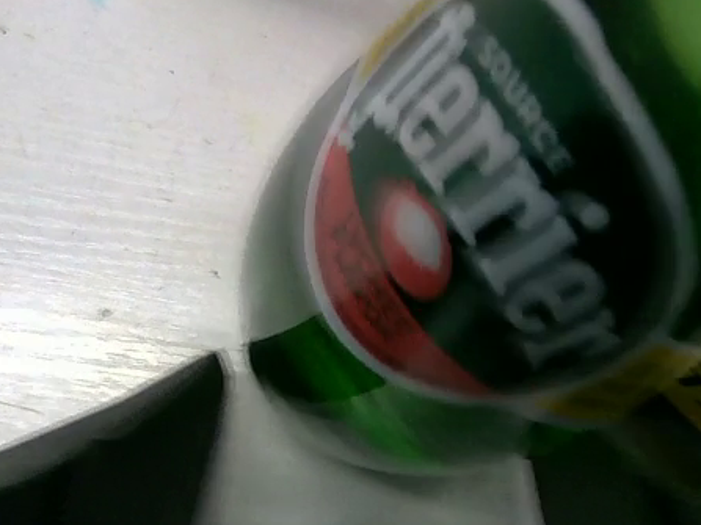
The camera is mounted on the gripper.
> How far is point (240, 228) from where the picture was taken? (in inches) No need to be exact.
roughly 7 inches
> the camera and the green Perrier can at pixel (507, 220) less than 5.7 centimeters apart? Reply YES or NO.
NO
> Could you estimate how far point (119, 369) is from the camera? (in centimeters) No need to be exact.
roughly 16 centimeters
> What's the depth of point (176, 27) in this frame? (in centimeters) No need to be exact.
roughly 19 centimeters
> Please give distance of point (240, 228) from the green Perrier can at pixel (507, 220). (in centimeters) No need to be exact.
roughly 11 centimeters
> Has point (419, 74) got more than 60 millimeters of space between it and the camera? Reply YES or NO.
YES
